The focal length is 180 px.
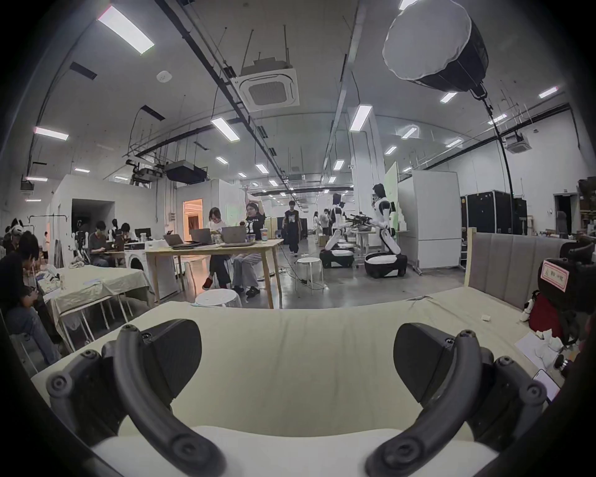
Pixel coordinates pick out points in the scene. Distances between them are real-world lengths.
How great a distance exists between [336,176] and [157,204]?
27.524ft

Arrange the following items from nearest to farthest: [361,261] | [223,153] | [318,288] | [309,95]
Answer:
[318,288] < [361,261] < [309,95] < [223,153]

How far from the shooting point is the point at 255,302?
2087 mm

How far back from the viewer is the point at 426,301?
2.473ft

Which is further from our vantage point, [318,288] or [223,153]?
[223,153]

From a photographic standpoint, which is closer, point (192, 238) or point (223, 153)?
point (192, 238)

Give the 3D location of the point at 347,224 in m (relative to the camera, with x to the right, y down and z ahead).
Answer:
(0.962, -0.284, 3.386)

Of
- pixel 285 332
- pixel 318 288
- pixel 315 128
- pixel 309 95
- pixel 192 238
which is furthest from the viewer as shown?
pixel 315 128

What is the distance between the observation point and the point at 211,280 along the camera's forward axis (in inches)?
88.13

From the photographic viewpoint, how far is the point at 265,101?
2557mm

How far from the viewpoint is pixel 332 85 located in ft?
12.42

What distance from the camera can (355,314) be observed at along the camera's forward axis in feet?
2.51

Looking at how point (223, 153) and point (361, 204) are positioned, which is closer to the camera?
point (361, 204)

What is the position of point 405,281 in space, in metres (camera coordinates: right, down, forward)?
(1.611, 0.646, 2.315)

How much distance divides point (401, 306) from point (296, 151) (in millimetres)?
9042

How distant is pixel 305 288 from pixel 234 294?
144.9 cm

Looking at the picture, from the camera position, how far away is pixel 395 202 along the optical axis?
314.5 centimetres

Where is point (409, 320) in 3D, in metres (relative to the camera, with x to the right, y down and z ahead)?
(0.486, 0.356, 0.624)

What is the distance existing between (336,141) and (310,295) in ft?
23.14

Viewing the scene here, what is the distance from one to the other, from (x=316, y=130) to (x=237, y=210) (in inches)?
198.57

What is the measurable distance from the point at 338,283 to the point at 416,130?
7.52m

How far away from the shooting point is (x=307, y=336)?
0.63m

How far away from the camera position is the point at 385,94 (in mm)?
3918
